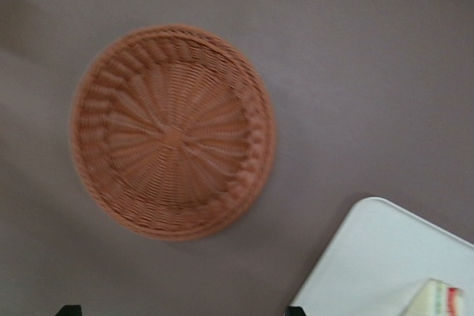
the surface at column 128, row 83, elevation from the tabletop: 0.7 in
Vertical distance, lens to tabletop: 20.5 in
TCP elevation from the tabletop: 14.7 in
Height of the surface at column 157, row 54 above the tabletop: 1.2 in
